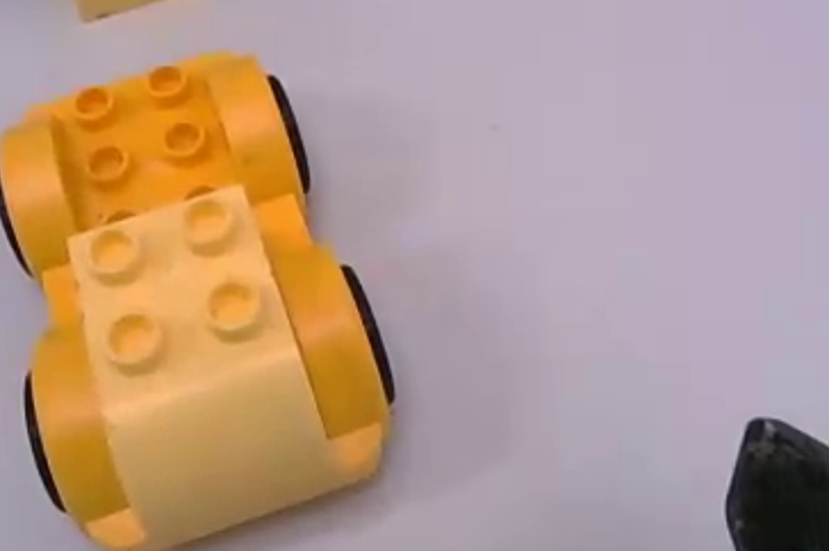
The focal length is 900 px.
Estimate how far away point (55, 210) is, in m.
0.168
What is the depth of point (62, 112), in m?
0.187
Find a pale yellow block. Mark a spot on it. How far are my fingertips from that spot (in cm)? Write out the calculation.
Where the fingertips would meet: pixel (298, 476), depth ≈ 9.5 cm
Pale yellow block: pixel (210, 379), depth ≈ 13.6 cm
Ahead = object depth - fingertip depth = 13.6 - 9.5 = 4.1 cm
Right of the fingertips ≈ -1.3 cm
Down from the fingertips ≈ 0.0 cm
Total distance = √(ahead² + right² + down²) = √(4.1² + (-1.3)² + 0.0²) = 4.3 cm
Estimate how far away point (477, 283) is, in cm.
18.2
